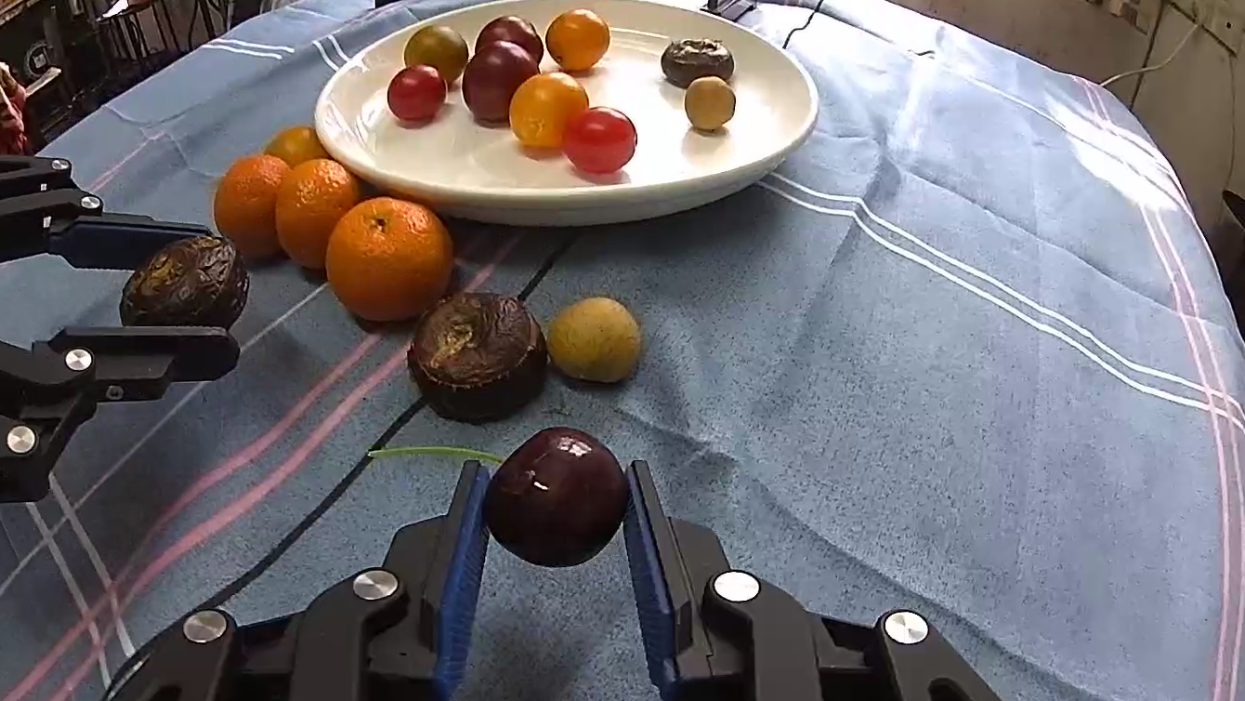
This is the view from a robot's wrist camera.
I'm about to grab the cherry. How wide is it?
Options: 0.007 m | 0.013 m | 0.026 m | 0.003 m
0.026 m
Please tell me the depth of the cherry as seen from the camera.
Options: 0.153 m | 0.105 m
0.105 m
